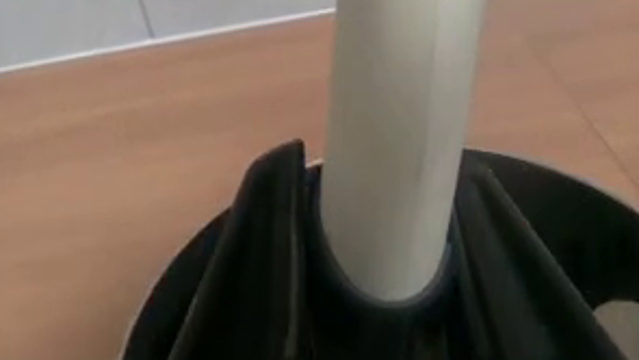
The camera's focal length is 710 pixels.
how far behind the spot at (76, 278), depth-wise, is the spot at (185, 63) in m? -> 0.164m
How far off is the spot at (37, 324) from whoever took this picture in m? -> 0.411m
Estimate the true distance between the spot at (37, 324) and the spot at (76, 278). Give it in m. -> 0.037m
What's the camera's distance to the spot at (624, 72) in m? -> 0.567m
Say the depth of the spot at (94, 50). Give it in m. -> 0.654m
Determine whether the spot at (42, 70) is located at a distance greater than 1.2m from the camera. Reply YES or NO. -> NO
How far is the spot at (42, 70) away from the spot at (590, 137) in m? -> 0.447m
